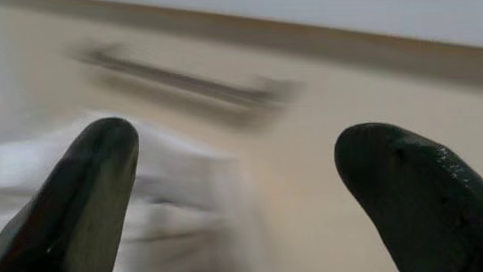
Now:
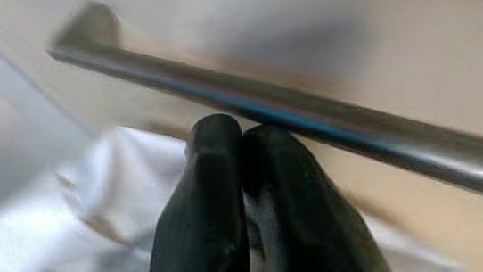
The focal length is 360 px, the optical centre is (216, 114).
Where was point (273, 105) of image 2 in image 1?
[169, 80]
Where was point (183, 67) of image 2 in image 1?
[139, 68]
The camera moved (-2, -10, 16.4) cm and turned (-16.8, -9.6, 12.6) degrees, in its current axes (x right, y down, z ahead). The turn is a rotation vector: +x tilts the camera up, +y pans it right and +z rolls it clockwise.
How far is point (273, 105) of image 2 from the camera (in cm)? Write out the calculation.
Same point in image 1: (169, 80)
Lens distortion: small
Corrected for the turn = (169, 80) rotated by (16.8, 9.6, -12.6) degrees = (210, -26)
Disparity in y = -26 − 105 = -131 px
Pixels from centre = -26 − 114 = -140 px
Depth = (focal length × move down − pixels from centre × move ahead) ÷ disparity = (360 × (-10) − (-140) × 16.4) ÷ (-131) = (-3600 − (-2296)) ÷ (-131) = -1304 ÷ (-131) = 10.0 cm
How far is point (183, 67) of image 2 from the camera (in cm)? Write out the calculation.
Same point in image 1: (139, 68)
Lens distortion: small
Corrected for the turn = (139, 68) rotated by (16.8, 9.6, -12.6) degrees = (176, -31)
Disparity in y = -31 − 67 = -98 px
Pixels from centre = -31 − 114 = -145 px
Depth = (focal length × move down − pixels from centre × move ahead) ÷ disparity = (360 × (-10) − (-145) × 16.4) ÷ (-98) = (-3600 − (-2378)) ÷ (-98) = -1222 ÷ (-98) = 12.5 cm
